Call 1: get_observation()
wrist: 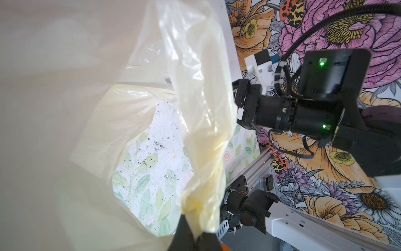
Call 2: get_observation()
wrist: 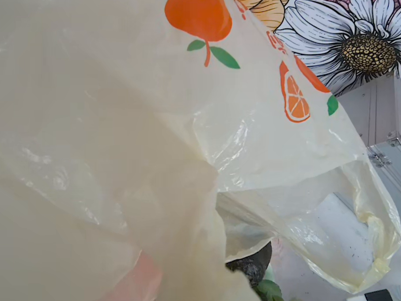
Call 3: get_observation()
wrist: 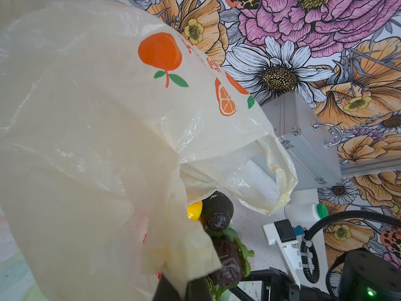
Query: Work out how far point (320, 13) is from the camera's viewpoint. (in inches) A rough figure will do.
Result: The camera is 17 in from point (320, 13).
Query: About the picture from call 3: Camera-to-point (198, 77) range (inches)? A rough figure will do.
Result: Roughly 7 in from the viewpoint.
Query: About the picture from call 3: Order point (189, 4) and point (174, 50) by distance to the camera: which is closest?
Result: Point (174, 50) is nearer the lens.
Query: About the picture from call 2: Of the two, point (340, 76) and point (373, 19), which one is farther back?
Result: That would be point (340, 76).
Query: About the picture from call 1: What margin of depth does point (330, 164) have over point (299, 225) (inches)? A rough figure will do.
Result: Close to 8 in.
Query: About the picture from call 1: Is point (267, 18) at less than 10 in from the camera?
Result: No.
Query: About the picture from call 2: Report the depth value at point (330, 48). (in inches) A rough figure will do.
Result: Maybe 22 in.
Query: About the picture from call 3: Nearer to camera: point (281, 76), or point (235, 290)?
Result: Point (235, 290), it seems.
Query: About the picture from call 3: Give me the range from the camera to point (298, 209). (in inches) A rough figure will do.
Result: I'd estimate 24 in.
